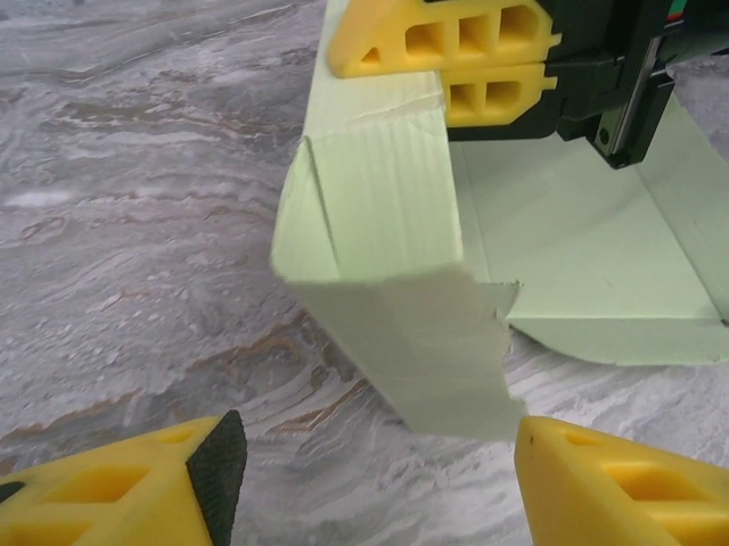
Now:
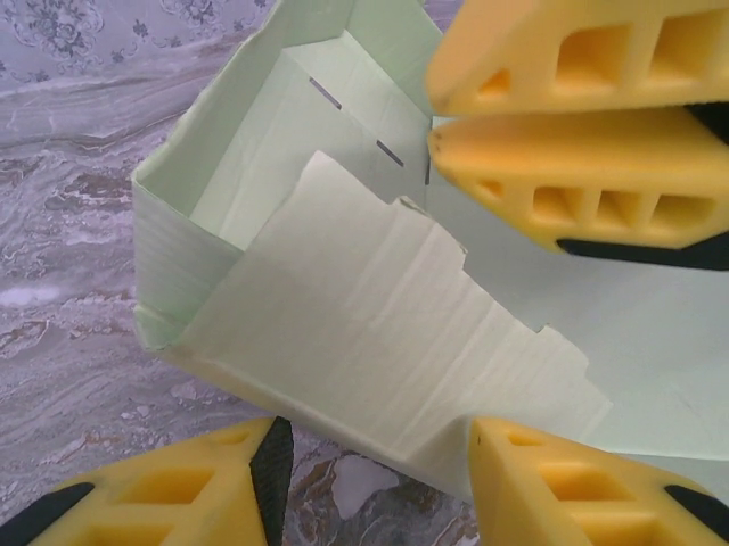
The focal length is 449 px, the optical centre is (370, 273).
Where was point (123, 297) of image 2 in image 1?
[131, 197]
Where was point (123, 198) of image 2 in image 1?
[114, 122]
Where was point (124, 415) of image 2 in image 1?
[150, 278]
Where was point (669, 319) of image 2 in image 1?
[570, 199]
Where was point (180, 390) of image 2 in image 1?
[193, 259]
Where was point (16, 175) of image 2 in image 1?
[2, 104]
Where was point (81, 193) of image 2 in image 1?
[72, 119]
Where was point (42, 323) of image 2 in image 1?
[61, 218]
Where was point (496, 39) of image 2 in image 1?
moved
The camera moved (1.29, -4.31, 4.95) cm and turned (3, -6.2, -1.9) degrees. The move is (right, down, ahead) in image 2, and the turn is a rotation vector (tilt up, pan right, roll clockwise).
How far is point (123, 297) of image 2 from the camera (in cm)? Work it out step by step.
In image 1: (131, 197)
Lens distortion: small
Without the rotation = (131, 197) rotated by (-3, 6.2, 1.9) degrees = (194, 217)
Disparity in y = 217 - 297 = -80 px
Pixels from centre = 217 - 273 = -56 px
Depth = (focal length * move down - pixels from centre * move ahead) / disparity = (449 * (-4.31) - (-56) * 4.95) / (-80) = (-1935.19 - (-277.2)) / (-80) = -1657.99 / (-80) = 20.7 cm
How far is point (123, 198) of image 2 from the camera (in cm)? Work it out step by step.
In image 1: (114, 122)
Lens distortion: small
Without the rotation = (114, 122) rotated by (-3, 6.2, 1.9) degrees = (183, 148)
Disparity in x = 183 - 123 = 60 px
Pixels from centre = 183 - 370 = -187 px
Depth = (focal length * move right - pixels from centre * move ahead) / disparity = (449 * 1.29 - (-187) * 4.95) / 60 = (579.21 - (-925.65)) / 60 = 1504.86 / 60 = 25.1 cm
